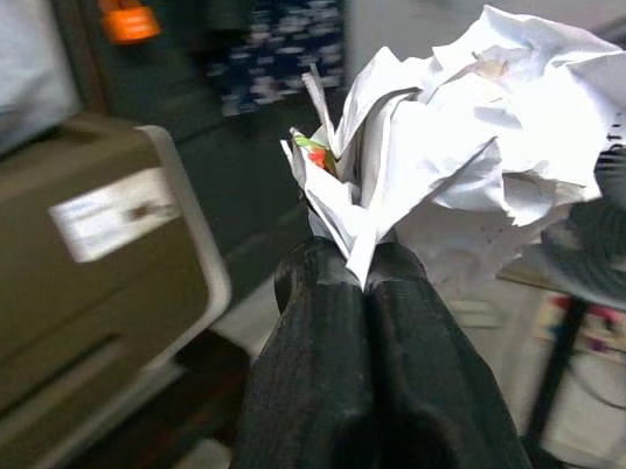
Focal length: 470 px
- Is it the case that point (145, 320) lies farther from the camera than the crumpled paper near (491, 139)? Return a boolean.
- True
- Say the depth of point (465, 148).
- Roughly 10 centimetres.
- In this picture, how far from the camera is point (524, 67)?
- Point (524, 67) sits about 13 centimetres away.
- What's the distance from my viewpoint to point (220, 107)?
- 103 centimetres.
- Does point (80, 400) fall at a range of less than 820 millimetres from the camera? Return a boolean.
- True
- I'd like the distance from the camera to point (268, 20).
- I'd say 101 centimetres.
